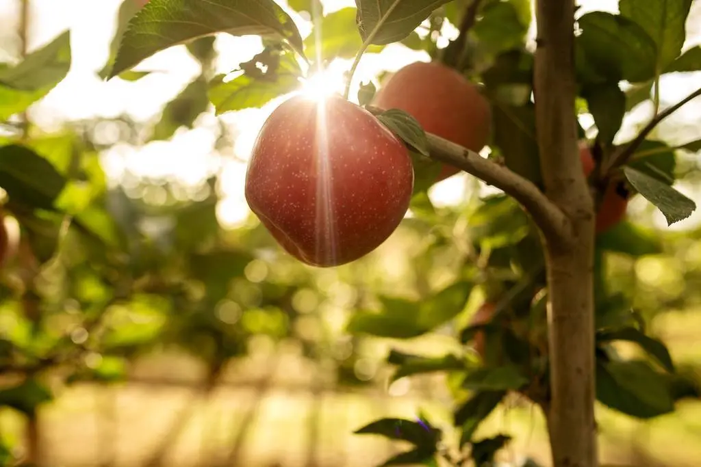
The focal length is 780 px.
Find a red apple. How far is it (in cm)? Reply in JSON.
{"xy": [328, 179], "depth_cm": 34.1}
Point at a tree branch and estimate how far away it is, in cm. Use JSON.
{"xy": [504, 183], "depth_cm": 35.6}
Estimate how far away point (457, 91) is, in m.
0.460
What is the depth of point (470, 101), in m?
0.466
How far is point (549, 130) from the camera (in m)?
0.399
